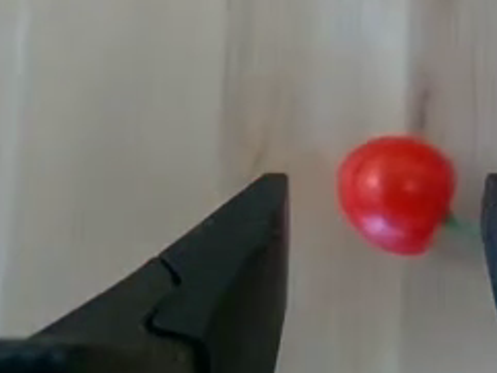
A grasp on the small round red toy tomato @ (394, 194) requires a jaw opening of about 2.4 centimeters.
